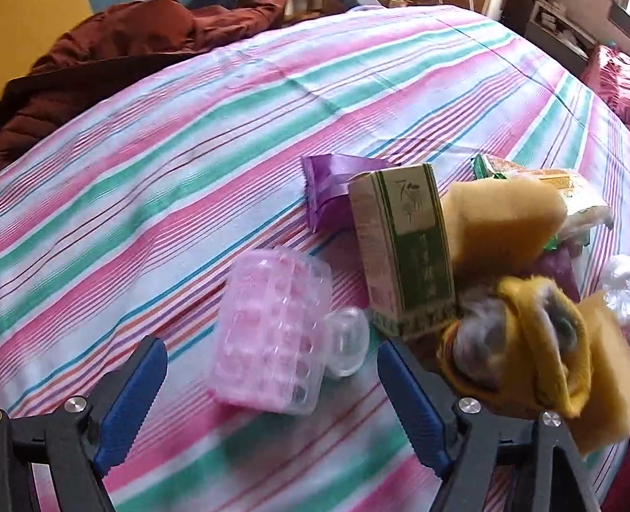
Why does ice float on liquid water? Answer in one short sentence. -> Ice floats because it is less dense than liquid water.
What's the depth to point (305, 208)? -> 183 millimetres
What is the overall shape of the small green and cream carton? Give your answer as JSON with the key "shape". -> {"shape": "rectangular box"}
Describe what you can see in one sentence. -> My two gripper fingers are reaching over a striped cloth toward a pink translucent plastic item with a small clear round piece beside it, next to a small green and cream box, a purple wrapper, tan sponge-like pieces and a yellow and grey fuzzy object.
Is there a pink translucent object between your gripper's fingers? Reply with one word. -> Yes
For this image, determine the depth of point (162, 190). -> 179 millimetres
